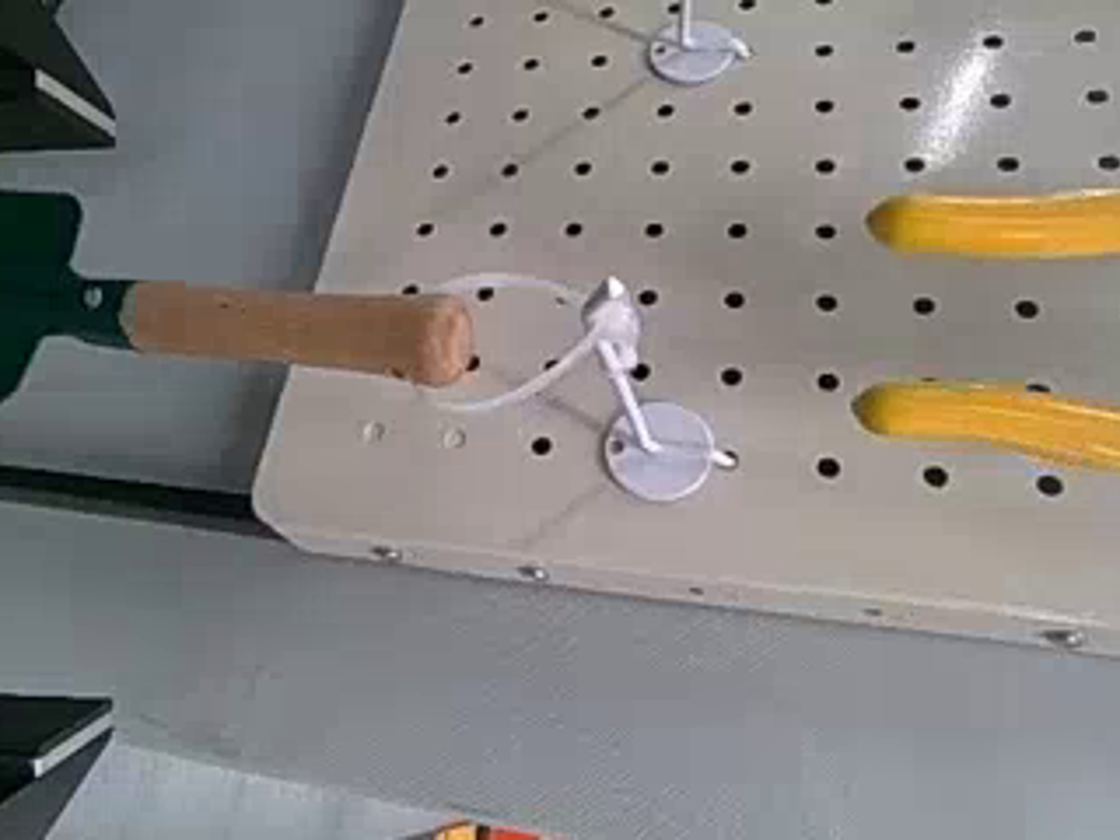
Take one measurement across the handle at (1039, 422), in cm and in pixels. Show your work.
Physical span ≈ 1.1 cm
Opposite edges: (1035, 457), (1043, 398)
Apparent span = √((1043 − 1035)² + (457 − 398)²) = 60 px
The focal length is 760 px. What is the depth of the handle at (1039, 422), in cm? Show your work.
Distance from the camera = focal length × physical span ÷ apparent span = 760 × 1.1 ÷ 60 = 13.9 cm
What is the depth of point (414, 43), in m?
0.341
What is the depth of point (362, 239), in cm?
29.9
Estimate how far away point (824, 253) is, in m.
0.255
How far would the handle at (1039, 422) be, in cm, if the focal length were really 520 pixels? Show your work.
Distance from the camera = focal length × physical span ÷ apparent span = 520 × 1.1 ÷ 60 = 9.5 cm
